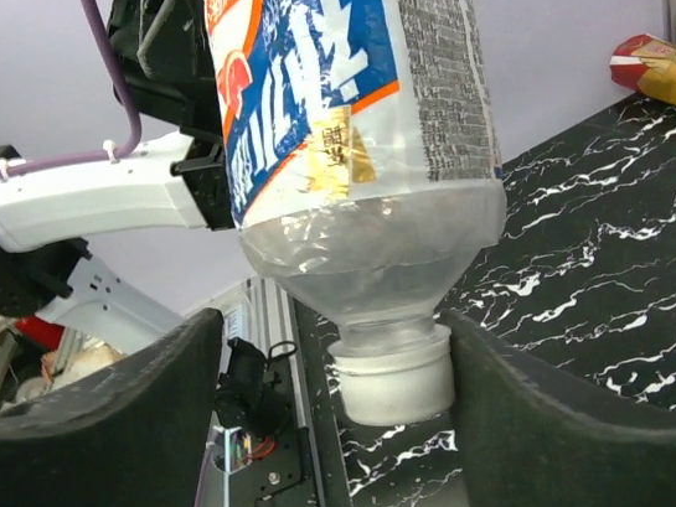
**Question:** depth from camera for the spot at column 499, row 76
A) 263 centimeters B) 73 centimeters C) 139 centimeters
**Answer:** B

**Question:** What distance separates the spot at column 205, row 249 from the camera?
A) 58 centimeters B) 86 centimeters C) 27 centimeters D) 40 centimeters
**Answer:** B

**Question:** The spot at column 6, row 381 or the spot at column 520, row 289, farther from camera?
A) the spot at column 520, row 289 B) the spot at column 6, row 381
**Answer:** B

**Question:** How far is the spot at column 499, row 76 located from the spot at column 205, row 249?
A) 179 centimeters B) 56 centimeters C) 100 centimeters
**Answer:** B

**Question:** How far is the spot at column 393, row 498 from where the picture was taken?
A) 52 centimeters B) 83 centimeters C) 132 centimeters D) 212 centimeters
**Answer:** A

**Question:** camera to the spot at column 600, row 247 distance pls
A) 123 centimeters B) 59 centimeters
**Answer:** B

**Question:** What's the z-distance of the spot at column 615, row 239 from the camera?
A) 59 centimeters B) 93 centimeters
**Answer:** A

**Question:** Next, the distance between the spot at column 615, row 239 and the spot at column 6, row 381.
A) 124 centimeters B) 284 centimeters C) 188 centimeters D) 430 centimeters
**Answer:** B

